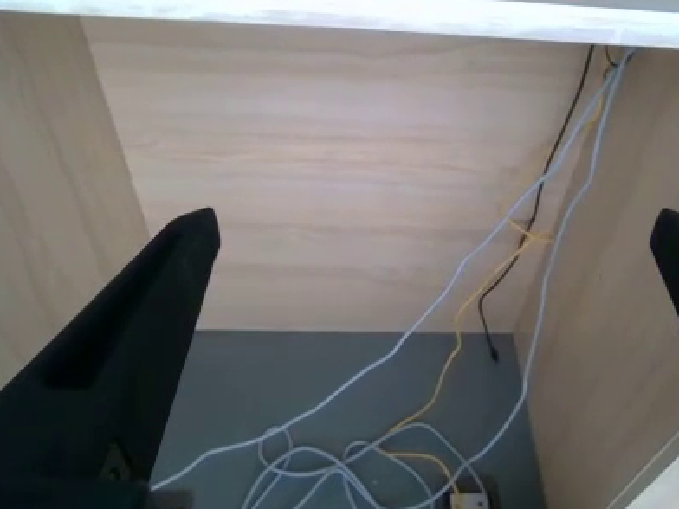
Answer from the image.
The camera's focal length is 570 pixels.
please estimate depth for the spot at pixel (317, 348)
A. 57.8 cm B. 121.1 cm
B
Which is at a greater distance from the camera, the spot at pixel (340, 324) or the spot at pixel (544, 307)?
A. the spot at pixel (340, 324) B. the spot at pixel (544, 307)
A
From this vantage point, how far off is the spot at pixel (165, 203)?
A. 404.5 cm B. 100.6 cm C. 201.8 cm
B
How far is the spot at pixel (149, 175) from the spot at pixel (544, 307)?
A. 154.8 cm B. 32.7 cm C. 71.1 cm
C
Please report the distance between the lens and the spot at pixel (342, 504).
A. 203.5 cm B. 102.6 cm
B
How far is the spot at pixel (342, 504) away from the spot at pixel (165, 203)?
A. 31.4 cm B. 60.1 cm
B
